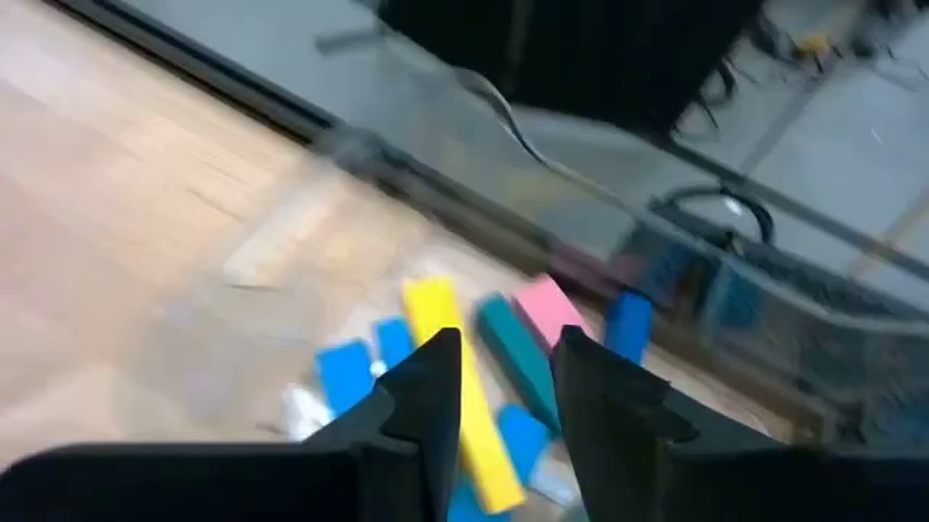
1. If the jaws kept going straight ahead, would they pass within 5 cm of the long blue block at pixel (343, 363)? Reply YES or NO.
NO
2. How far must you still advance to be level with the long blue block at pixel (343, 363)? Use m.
0.09 m
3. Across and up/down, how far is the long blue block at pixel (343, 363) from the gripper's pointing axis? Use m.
0.07 m left, then 0.06 m down
